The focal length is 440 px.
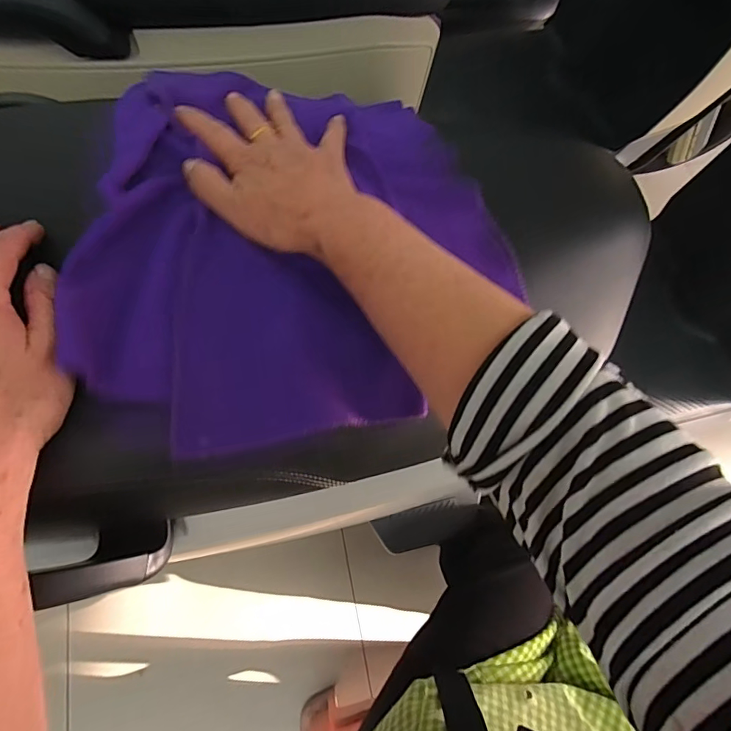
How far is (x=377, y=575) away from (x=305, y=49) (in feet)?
3.241

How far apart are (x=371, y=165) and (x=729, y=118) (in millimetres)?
1208

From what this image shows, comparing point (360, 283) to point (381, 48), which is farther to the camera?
point (381, 48)

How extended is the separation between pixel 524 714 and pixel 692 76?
959 mm

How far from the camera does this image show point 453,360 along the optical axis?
22.8 cm

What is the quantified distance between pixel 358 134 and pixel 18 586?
367 millimetres

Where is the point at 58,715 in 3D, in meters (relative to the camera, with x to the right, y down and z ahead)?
(-0.612, 0.698, 0.884)

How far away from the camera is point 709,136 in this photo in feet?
3.425

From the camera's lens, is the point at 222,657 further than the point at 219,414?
Yes

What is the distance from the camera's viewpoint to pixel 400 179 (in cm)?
33.8

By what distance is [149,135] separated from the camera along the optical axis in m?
0.298

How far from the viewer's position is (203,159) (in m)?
0.308

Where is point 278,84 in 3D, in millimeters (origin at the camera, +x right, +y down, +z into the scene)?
(-133, -428, 675)

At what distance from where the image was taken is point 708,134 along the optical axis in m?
1.039

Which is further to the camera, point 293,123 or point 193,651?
point 193,651

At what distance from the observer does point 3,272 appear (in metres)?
0.239

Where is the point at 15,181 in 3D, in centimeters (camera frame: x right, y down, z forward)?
(-34.6, -18.2, 43.9)

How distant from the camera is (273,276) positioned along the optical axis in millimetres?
291

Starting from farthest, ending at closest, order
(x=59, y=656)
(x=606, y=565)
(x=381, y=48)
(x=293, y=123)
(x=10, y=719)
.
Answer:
(x=59, y=656) → (x=381, y=48) → (x=293, y=123) → (x=10, y=719) → (x=606, y=565)

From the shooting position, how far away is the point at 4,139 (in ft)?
1.379

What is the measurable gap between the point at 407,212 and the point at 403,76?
1.596ft

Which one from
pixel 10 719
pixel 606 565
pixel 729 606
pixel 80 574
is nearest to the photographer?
pixel 729 606

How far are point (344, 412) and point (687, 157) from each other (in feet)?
4.151
